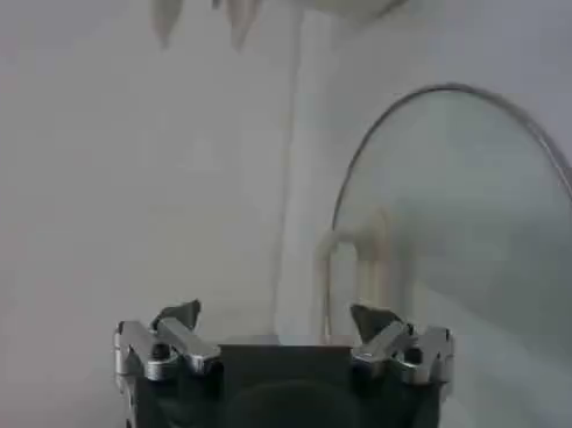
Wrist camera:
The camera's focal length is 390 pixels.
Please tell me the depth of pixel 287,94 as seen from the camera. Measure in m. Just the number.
0.602
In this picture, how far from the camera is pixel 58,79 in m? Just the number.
0.549
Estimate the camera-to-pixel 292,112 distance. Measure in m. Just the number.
0.611
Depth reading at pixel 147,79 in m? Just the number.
0.567
